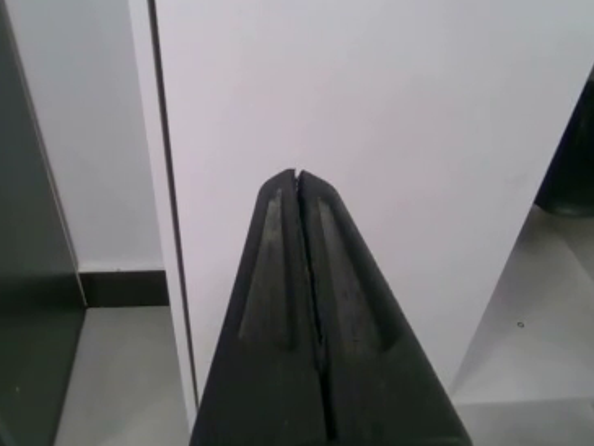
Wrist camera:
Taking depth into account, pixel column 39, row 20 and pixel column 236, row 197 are 0.297m apart.
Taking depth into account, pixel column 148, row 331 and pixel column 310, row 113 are 0.474m apart.
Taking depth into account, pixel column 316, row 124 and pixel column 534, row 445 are 0.460m apart.
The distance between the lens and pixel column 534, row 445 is 0.562m.
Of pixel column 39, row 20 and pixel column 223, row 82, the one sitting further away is pixel column 39, row 20.
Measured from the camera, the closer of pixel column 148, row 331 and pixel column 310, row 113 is pixel column 310, row 113.
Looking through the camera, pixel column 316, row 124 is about 0.278m away.
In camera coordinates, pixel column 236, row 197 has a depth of 0.304m.
